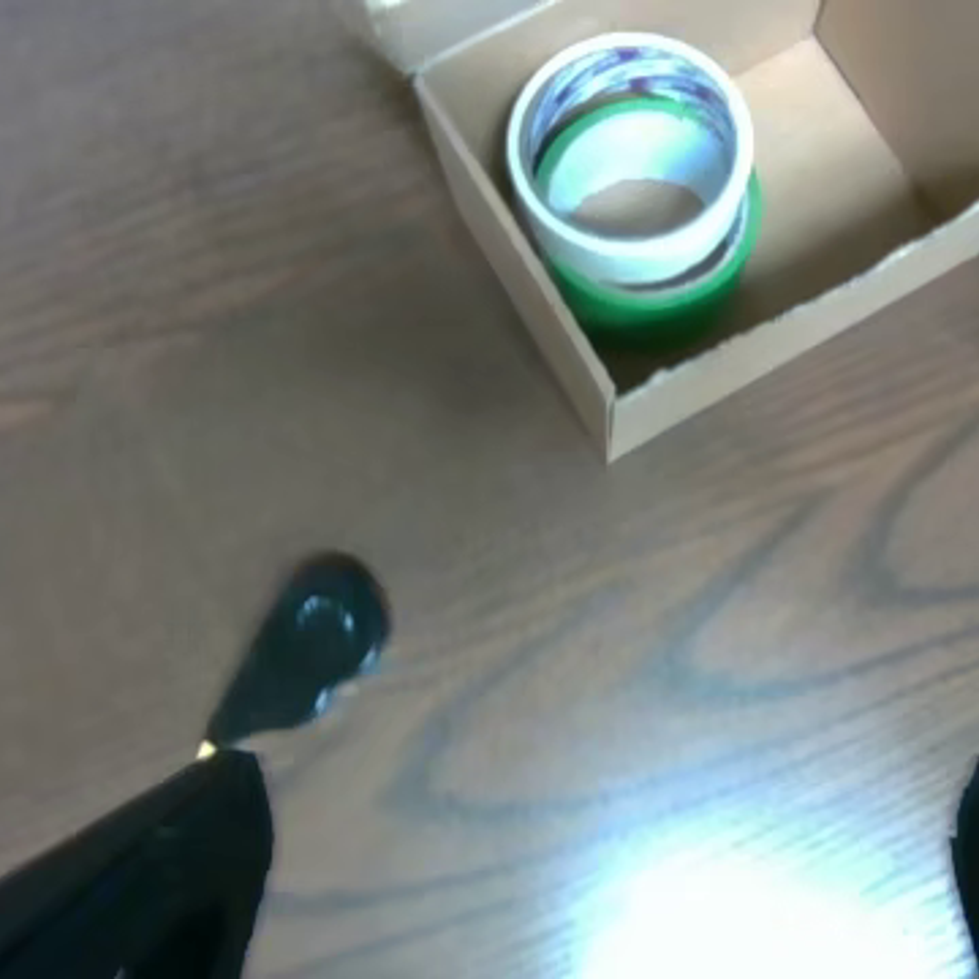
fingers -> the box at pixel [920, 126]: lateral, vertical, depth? 13.4 cm right, 4.7 cm up, 33.3 cm forward
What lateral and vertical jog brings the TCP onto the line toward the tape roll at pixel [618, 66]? 0.5 cm right, 7.0 cm up
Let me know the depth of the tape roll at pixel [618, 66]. approximately 32.9 cm
